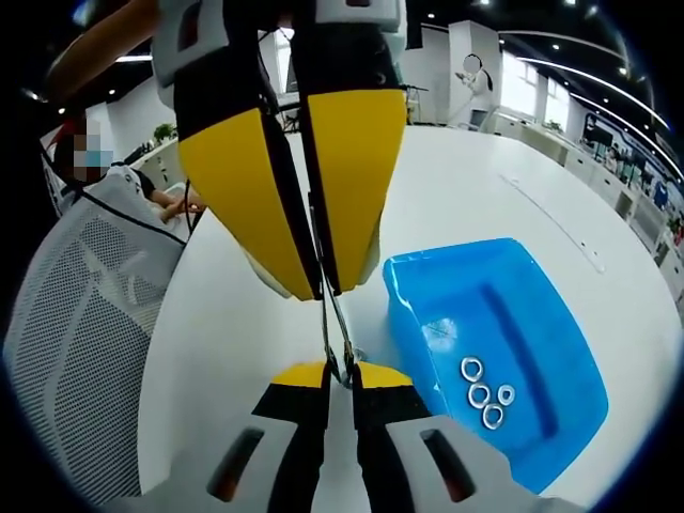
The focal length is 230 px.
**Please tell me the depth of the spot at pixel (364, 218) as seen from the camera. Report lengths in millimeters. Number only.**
49

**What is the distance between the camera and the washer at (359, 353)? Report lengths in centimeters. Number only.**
14.9

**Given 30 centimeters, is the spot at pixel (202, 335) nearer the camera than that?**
yep

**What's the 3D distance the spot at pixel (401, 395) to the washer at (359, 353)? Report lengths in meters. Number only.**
0.078

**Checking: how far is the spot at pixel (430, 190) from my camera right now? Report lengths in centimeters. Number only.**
31.4

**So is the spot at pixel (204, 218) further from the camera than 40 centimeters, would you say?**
nope

